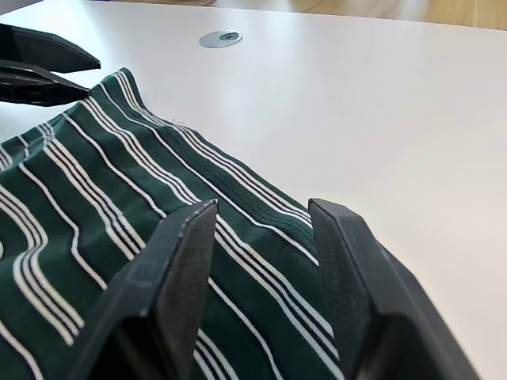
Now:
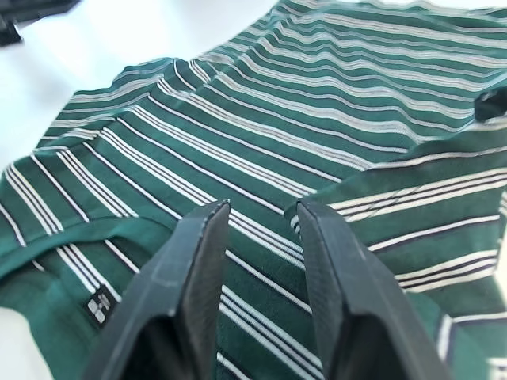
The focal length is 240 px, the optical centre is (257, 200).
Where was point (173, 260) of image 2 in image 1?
on the gripper
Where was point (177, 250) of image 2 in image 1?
on the gripper
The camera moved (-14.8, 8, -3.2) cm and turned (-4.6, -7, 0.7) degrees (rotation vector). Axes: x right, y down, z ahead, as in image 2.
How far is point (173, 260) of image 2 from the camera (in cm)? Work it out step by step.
In image 1: it moves with the camera, so can't triangulate
Estimated depth: about 6.2 cm
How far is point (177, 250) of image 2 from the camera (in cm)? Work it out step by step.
In image 1: it moves with the camera, so can't triangulate
Estimated depth: about 6.4 cm
